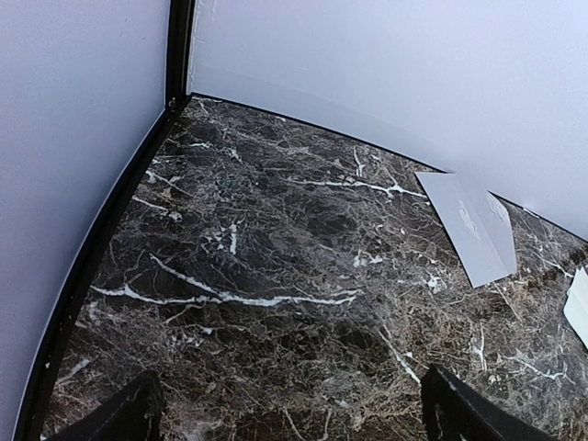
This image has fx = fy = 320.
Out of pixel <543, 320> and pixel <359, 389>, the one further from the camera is pixel <543, 320>.
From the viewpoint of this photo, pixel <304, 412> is 258 mm away.
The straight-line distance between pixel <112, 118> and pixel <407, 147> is 485 mm.
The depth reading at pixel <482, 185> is 580 mm.
